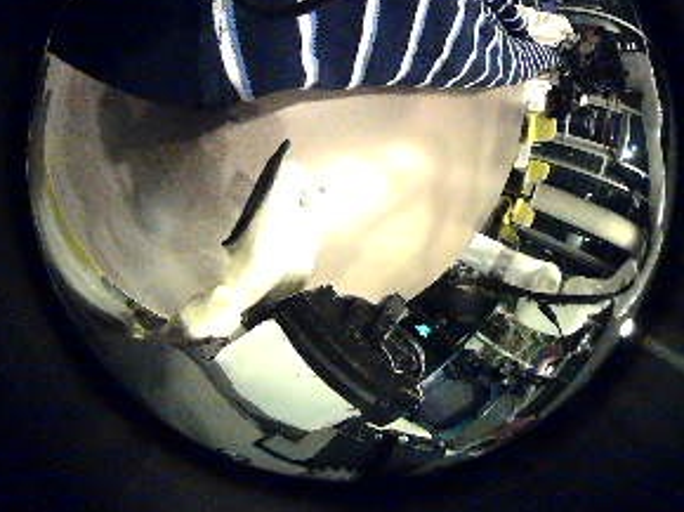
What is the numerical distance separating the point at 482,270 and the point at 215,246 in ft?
1.783

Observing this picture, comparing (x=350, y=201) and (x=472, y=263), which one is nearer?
(x=350, y=201)

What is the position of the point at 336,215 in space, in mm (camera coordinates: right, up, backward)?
(-4, 29, -134)

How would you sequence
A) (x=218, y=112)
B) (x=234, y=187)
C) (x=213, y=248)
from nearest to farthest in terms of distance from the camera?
(x=218, y=112)
(x=234, y=187)
(x=213, y=248)

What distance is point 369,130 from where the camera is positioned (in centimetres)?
9.8

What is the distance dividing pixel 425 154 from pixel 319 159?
0.348ft

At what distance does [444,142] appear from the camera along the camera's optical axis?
14.0 centimetres

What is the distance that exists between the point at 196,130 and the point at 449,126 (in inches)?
8.41

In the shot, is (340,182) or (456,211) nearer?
(340,182)

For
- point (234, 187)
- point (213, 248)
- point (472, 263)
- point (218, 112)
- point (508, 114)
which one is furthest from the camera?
point (472, 263)

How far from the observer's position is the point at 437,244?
25.6cm

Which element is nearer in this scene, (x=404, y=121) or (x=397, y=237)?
(x=404, y=121)

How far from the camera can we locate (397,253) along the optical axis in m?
0.210

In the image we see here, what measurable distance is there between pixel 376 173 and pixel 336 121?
53mm

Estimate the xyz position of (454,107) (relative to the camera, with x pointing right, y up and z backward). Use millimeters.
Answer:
(120, 135, -116)

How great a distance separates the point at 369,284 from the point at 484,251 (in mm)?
379

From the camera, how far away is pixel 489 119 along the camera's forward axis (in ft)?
0.518

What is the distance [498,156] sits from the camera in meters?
0.235

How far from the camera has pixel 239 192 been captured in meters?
0.093

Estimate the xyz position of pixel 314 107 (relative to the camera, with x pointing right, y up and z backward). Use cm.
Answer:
(-1.7, 8.0, -7.5)

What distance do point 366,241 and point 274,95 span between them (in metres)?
0.139

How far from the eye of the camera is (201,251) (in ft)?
0.356

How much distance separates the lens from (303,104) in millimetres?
72
